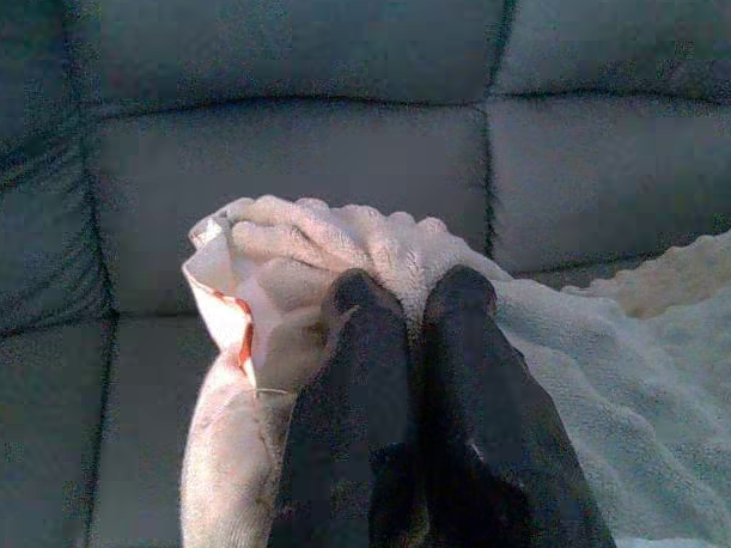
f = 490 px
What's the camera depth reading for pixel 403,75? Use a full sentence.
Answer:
The picture puts pixel 403,75 at a depth of 63.0 cm.
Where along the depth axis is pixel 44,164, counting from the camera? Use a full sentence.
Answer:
Pixel 44,164 lies at roughly 55.0 cm from the camera.
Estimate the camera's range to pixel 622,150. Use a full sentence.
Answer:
The z-distance from the camera to pixel 622,150 is 77.5 cm.
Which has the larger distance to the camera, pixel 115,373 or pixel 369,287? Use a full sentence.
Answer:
Measured from the camera, the farther of pixel 115,373 and pixel 369,287 is pixel 115,373.
